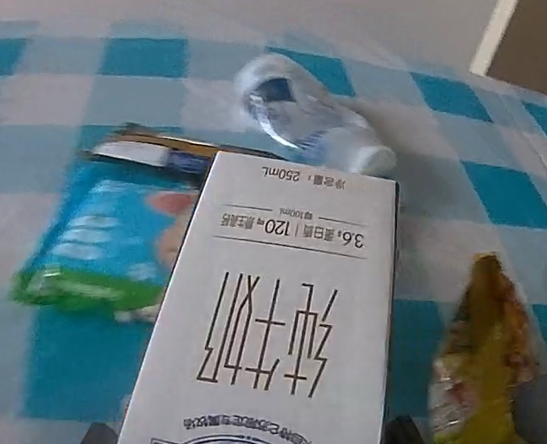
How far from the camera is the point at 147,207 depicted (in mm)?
194

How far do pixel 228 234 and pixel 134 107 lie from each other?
0.19m

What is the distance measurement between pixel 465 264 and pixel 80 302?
0.18 m

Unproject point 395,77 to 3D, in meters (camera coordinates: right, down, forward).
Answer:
(0.093, -0.112, 0.379)

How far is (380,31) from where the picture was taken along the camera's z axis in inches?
55.50

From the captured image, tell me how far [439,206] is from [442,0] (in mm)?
1295

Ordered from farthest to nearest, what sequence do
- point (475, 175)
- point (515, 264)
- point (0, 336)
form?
point (475, 175) > point (515, 264) > point (0, 336)

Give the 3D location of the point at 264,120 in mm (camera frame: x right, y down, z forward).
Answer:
(-5, -54, 268)

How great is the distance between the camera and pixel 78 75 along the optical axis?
30.2 cm

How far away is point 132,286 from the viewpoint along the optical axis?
0.17 meters

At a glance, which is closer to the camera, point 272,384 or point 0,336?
point 272,384

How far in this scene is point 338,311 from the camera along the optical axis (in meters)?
0.11

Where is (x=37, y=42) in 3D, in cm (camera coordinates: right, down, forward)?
(-16.5, -13.4, 32.8)

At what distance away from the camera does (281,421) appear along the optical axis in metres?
0.10

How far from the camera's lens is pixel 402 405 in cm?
18.5

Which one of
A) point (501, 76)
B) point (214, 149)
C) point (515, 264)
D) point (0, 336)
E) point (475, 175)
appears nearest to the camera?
point (0, 336)

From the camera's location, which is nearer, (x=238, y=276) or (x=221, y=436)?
(x=221, y=436)

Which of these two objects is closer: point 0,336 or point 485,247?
point 0,336

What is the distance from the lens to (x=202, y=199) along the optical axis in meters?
0.14

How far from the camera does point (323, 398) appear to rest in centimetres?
9.9

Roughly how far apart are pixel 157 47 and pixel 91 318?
224 millimetres

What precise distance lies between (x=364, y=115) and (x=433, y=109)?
6.6 cm

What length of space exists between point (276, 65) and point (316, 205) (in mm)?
169
